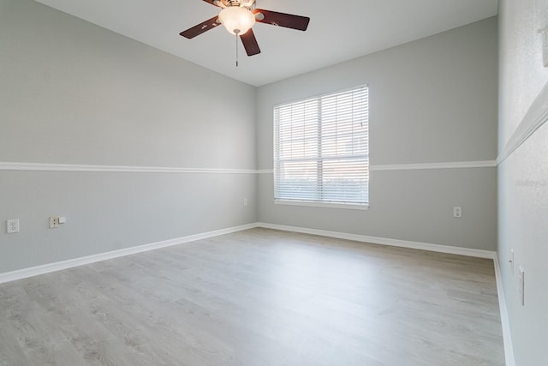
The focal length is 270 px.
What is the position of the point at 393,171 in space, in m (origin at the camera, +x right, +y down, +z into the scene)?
(1.55, -0.14, 3.48)

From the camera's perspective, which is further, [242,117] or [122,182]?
[242,117]

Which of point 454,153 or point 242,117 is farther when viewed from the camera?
point 242,117

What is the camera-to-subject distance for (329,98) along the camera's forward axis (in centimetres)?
408

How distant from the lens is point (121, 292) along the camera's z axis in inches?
82.4

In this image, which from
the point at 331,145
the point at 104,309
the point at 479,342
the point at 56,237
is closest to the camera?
the point at 479,342

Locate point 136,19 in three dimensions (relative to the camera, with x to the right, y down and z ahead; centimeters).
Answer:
(-145, -173, 282)

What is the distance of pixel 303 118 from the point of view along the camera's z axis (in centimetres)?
439

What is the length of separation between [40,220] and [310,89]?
3.77 meters

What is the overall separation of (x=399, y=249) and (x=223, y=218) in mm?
2608

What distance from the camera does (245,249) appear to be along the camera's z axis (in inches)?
132

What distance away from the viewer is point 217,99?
14.0 ft

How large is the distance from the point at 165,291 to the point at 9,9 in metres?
2.85

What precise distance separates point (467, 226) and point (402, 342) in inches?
84.6

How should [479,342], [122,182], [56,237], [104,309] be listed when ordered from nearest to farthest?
[479,342]
[104,309]
[56,237]
[122,182]

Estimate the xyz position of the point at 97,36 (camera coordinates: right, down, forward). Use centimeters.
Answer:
(-194, -161, 293)

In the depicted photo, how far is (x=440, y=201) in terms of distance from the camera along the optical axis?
10.3 feet

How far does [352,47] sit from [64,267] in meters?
4.11

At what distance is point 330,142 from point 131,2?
9.58 feet

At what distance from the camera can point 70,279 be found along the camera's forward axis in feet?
7.79

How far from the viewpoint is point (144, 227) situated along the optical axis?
3355 millimetres

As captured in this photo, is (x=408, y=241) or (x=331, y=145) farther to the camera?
(x=331, y=145)

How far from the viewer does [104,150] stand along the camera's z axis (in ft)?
9.87
